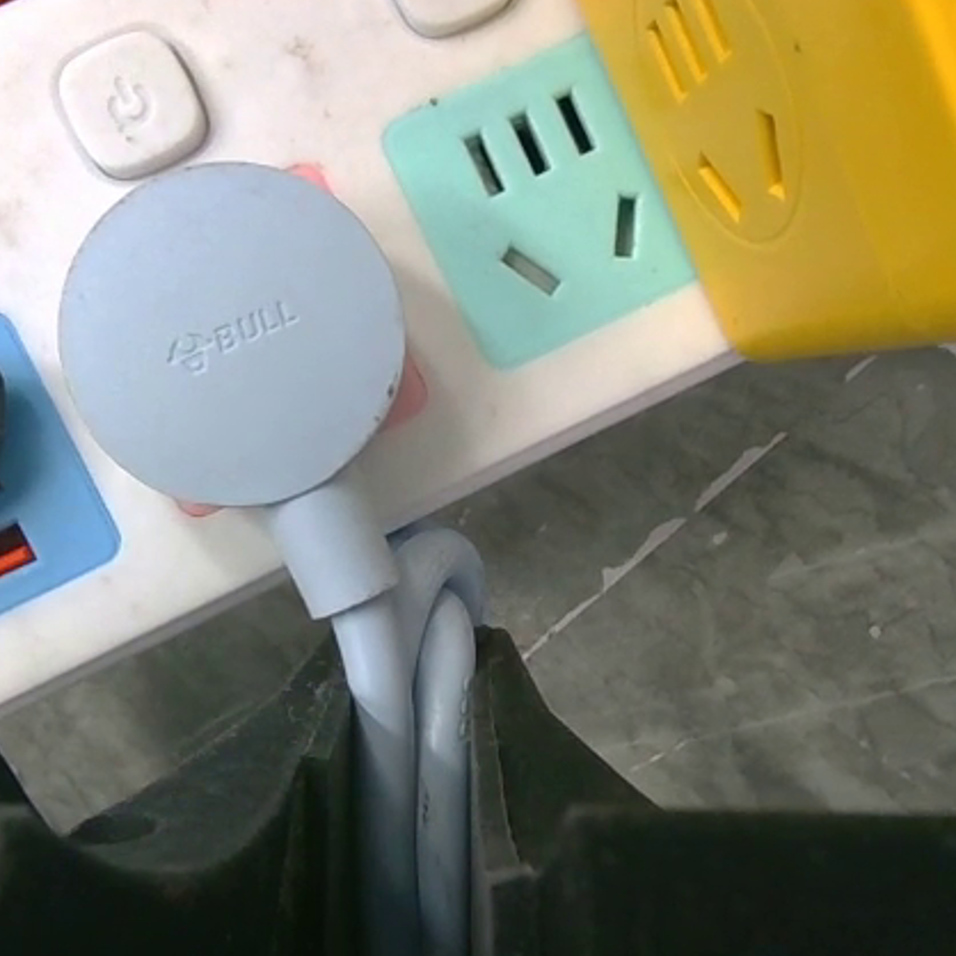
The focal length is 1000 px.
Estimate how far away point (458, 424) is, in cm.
12.5
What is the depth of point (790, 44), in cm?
8.3
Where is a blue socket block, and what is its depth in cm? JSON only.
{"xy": [513, 156], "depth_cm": 12.1}
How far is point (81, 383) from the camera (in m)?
0.102
